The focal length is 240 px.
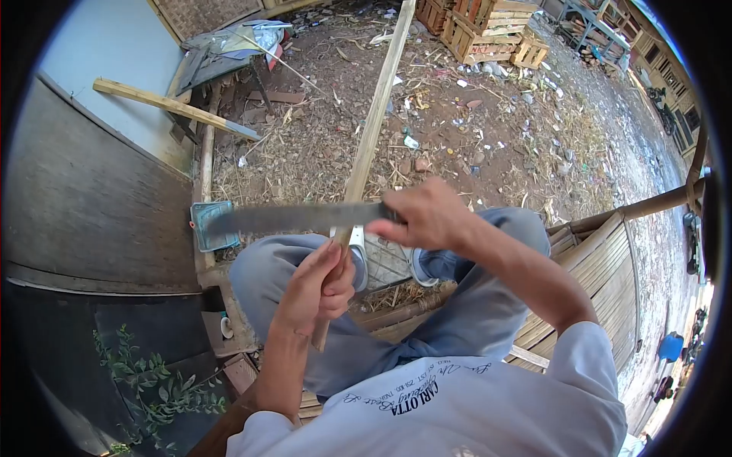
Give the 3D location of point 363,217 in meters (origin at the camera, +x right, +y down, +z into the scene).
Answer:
(0.001, -0.008, 0.239)

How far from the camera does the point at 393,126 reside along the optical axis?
4.316 ft

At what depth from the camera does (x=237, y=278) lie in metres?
0.294

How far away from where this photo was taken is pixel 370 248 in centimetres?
75.3

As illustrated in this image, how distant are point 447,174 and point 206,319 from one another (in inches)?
62.89

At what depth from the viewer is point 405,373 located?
12.92 inches

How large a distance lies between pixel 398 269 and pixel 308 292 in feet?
1.790

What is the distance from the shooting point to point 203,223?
42.76 inches

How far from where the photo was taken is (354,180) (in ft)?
0.813

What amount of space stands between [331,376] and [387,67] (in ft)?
1.509

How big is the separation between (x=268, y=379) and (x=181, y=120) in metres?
1.544

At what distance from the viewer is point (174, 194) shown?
0.967m

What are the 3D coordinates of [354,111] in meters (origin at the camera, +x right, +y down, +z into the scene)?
(-0.049, -0.716, 1.357)

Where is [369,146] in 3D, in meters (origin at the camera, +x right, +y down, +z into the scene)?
(0.008, -0.084, 0.240)

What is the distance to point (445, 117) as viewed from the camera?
1.337m

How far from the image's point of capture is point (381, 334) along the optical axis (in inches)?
34.06
